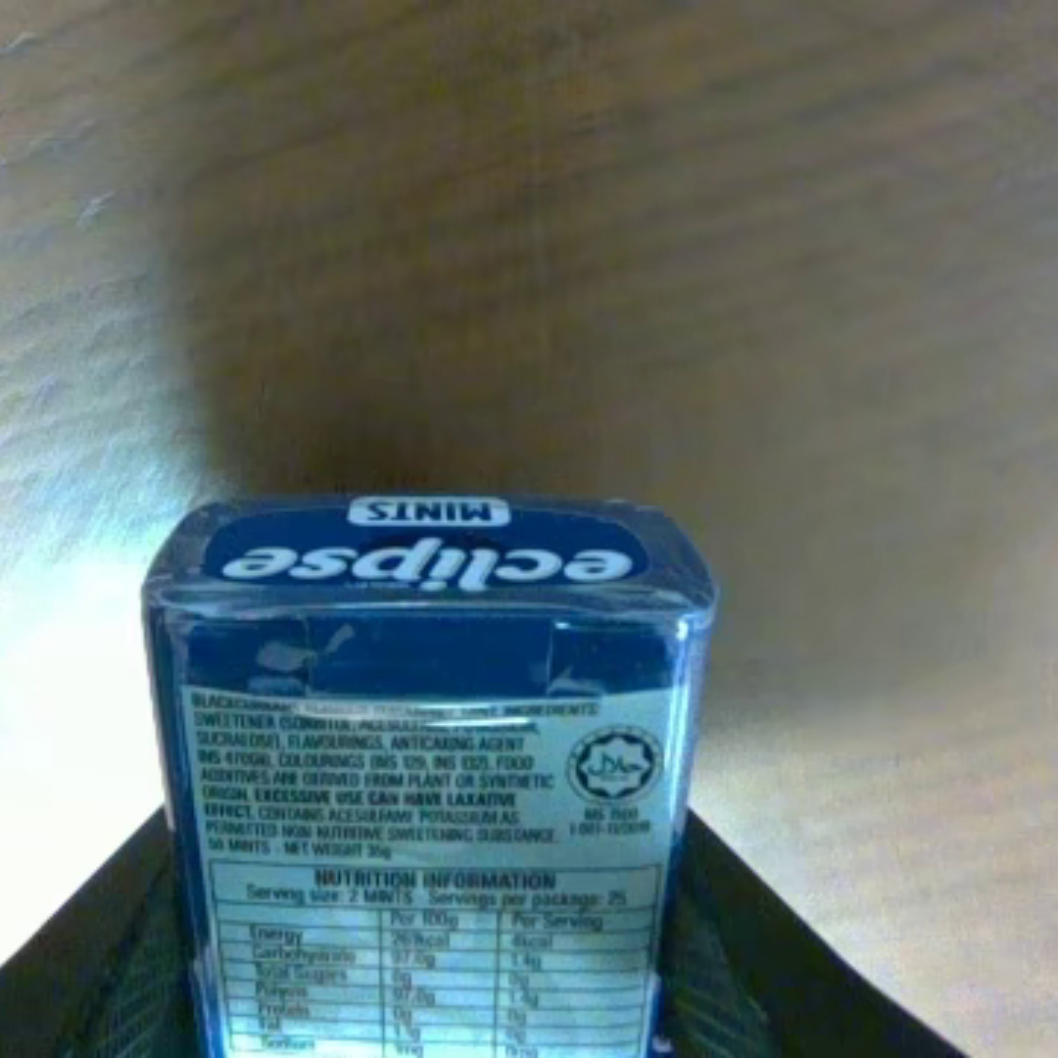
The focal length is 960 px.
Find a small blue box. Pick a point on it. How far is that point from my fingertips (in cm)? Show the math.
Where the fingertips would meet: at (418, 874), depth ≈ 9.5 cm
Small blue box: at (424, 650), depth ≈ 6.3 cm
Forward = object depth - fingertip depth = 6.3 - 9.5 = -3.2 cm
Right of the fingertips ≈ 0.0 cm
Down from the fingertips ≈ -2.6 cm
Distance = √(forward² + right² + down²) = √((-3.2)² + 0.0² + (-2.6)²) = 4.1 cm
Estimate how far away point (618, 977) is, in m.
0.073
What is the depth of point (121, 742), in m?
0.106
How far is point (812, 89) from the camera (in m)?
0.078
